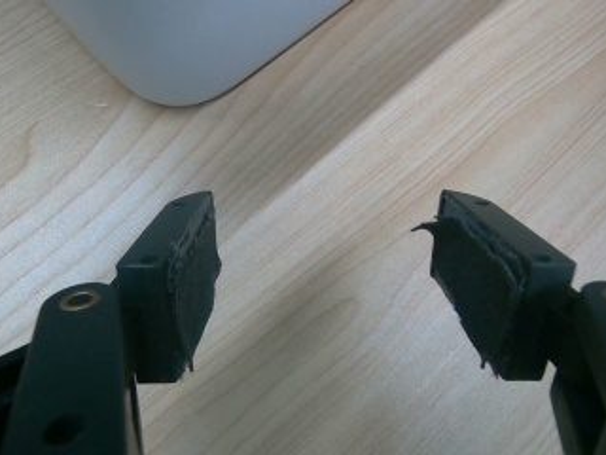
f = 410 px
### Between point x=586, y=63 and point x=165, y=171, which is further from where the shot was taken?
Point x=586, y=63.

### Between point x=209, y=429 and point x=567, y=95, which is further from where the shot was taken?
Point x=567, y=95.

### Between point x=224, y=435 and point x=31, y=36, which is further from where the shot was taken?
Point x=31, y=36.

